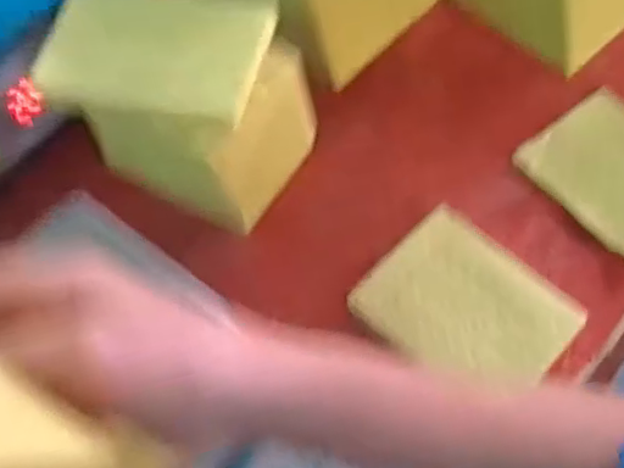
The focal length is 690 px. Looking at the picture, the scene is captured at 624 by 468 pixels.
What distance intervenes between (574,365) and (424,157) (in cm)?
24.0

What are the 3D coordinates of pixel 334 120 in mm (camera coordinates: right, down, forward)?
(27, -106, 686)

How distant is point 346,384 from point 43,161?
1.820 feet

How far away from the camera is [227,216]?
2.098ft

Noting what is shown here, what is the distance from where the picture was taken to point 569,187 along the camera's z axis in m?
0.60

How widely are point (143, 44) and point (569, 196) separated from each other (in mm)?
376

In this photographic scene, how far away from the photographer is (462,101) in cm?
66.4

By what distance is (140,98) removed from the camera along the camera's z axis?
2.076 feet

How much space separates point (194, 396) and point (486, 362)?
317 millimetres

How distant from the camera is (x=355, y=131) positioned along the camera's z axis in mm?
679

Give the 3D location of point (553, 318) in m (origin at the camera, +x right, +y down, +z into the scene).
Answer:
(0.194, 0.068, 0.529)

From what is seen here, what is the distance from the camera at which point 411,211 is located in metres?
0.64

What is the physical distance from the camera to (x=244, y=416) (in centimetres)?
28.1

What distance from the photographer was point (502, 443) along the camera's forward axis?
1.009 feet

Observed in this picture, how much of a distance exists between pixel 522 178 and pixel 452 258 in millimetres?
112

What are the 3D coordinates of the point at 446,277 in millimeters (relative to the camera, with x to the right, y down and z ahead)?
(113, 36, 567)

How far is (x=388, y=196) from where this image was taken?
645mm

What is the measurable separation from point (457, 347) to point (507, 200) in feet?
0.51
